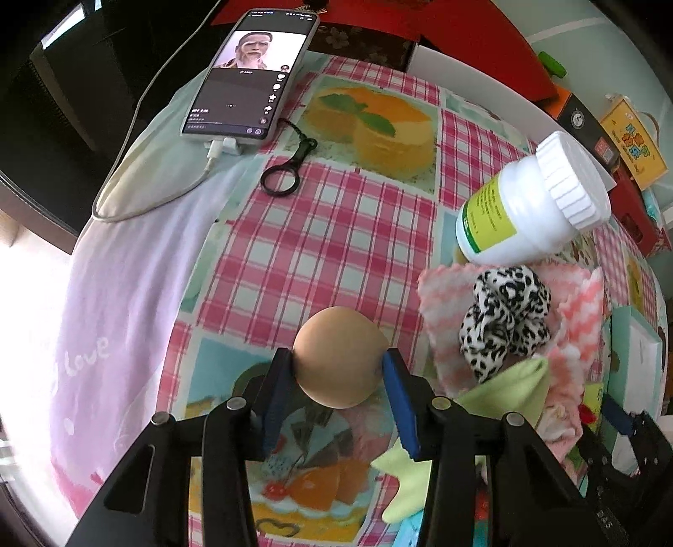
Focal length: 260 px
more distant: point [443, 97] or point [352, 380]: point [443, 97]
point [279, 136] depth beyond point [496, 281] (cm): 5.0
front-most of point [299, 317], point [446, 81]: point [299, 317]
